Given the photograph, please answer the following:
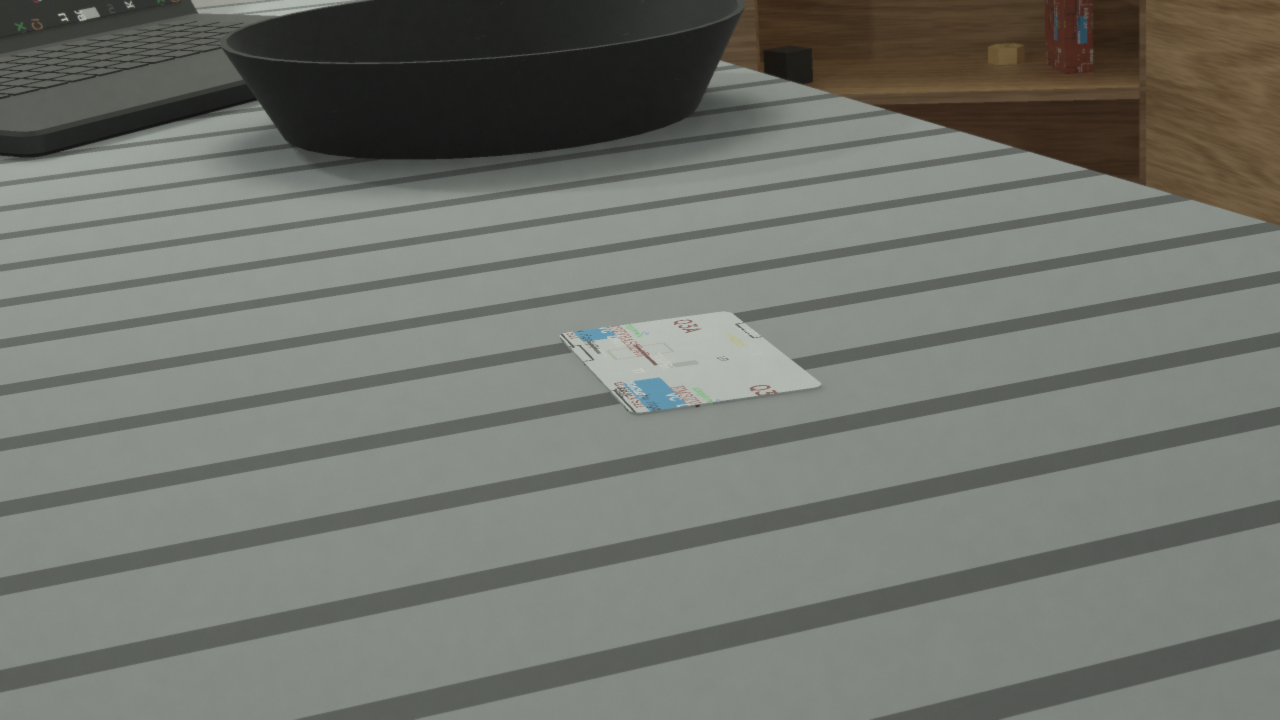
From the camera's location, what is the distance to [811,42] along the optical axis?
2.389 meters

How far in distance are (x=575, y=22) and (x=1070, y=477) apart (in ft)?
2.116

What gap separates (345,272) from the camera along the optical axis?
0.769 metres

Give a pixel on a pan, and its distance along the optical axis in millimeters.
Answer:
(480, 88), 924 millimeters

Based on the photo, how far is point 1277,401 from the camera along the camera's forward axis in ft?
1.880

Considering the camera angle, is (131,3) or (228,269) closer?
(228,269)

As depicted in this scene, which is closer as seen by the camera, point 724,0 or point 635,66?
point 635,66

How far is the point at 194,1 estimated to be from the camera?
4.557 m

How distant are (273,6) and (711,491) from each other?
103.0 cm

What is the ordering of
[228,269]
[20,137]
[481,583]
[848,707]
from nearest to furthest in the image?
[848,707] → [481,583] → [228,269] → [20,137]

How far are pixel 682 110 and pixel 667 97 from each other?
0.074 feet

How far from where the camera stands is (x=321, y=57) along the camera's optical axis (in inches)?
43.08

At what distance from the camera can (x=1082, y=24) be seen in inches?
86.72

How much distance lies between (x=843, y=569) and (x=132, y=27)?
95.8cm

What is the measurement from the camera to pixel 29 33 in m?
1.287

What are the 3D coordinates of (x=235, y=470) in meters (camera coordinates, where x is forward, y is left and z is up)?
(0.573, 0.103, -0.028)

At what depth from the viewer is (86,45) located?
4.166 ft

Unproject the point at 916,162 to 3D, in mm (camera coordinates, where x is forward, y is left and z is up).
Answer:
(883, -109, 78)
